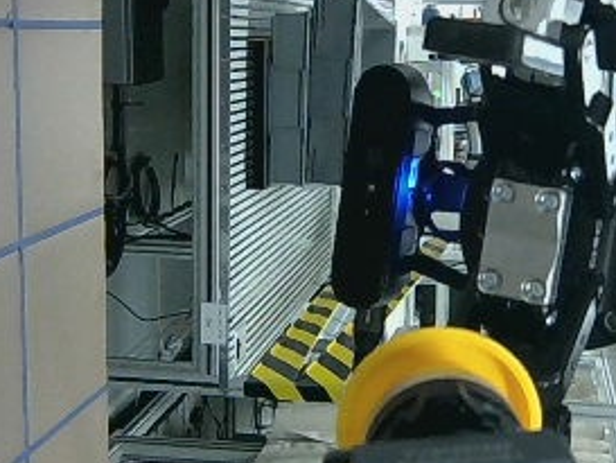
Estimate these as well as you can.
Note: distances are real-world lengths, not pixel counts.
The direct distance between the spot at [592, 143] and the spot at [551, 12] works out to 0.04 m.
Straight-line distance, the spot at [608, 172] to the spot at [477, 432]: 0.10 m.
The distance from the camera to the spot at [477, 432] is 0.18 m.
